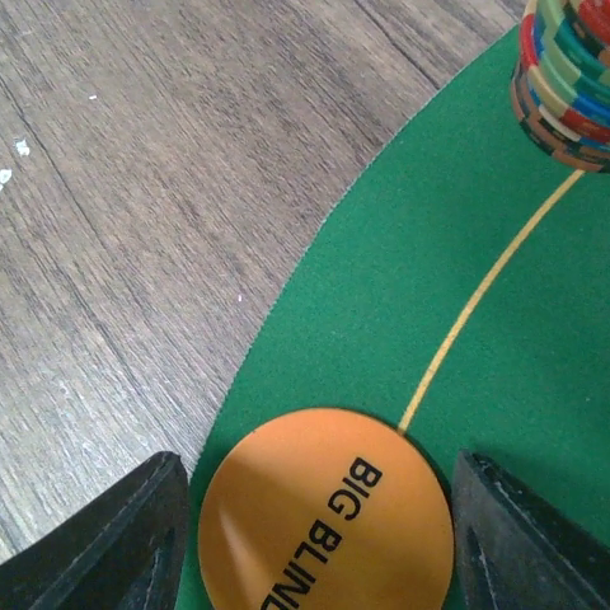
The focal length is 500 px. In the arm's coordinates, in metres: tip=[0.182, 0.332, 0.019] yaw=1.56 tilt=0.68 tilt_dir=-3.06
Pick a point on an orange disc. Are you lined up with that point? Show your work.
Orange disc: pixel (328, 511)
Going straight down, the gripper lands at: (321, 483)
Gap right in the picture ≈ 0.001 m
Gap up in the picture ≈ -0.005 m
Picture right, in the arm's axes = (cos(yaw), sin(yaw)) = (cos(1.56), sin(1.56)) = (0.011, 1.000)
Picture up, in the arm's axes = (-sin(yaw), cos(yaw)) = (-1.000, 0.011)
Move = gap right × picture right + gap up × picture up = 0.001 × (0.011, 1.000) + (-0.005) × (-1.000, 0.011) = (0.005, 0.001) m
Target = tip + move = (0.182, 0.332) + (0.005, 0.001) = (0.187, 0.333) m
Length of the move = √(0.005² + 0.001²) = 0.005 m
Lined up (within 0.02 m)? 0.005 < 0.02, so yes
